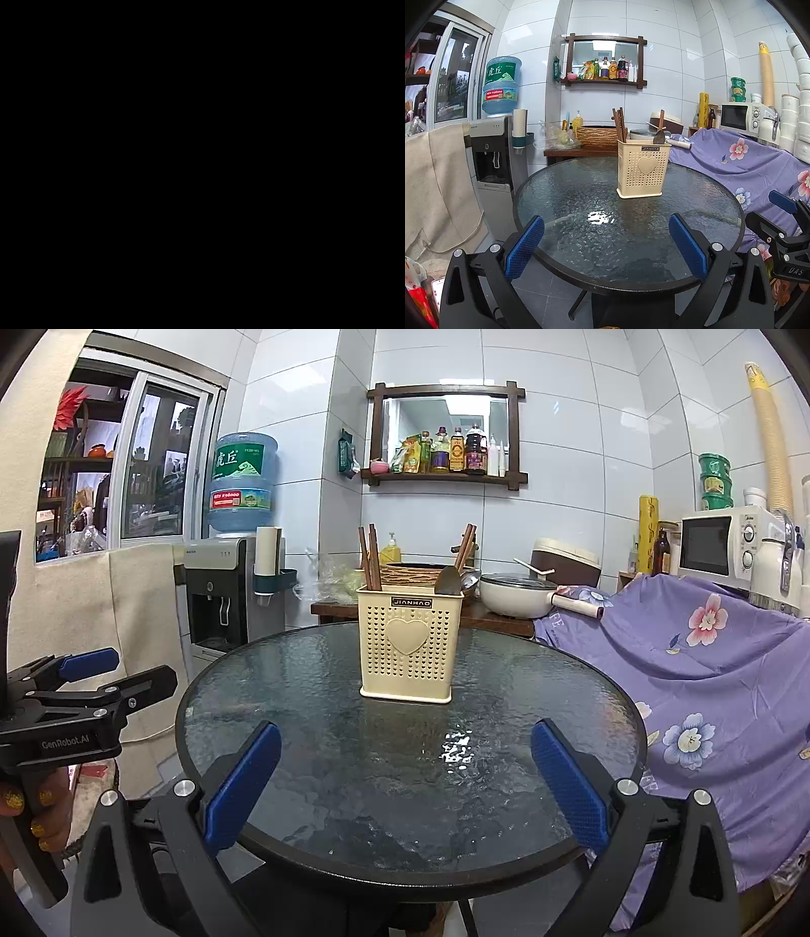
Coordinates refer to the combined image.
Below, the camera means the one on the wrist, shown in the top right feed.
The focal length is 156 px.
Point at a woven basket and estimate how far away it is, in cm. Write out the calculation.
Location: (600, 135)
Endpoints: (596, 147), (597, 125)
Size in pixels = √((597 − 596)² + (147 − 125)²) = 22 px
Real size ≈ 14.8 cm
Depth = focal length × real size / size in pixels = 156 × 14.8 / 22 = 104.9 cm
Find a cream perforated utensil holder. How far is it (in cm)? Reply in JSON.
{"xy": [643, 169], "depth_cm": 41.3}
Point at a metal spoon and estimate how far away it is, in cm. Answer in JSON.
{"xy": [659, 138], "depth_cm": 42.7}
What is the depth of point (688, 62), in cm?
118.5
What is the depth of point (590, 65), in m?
1.137
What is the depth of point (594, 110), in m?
1.356
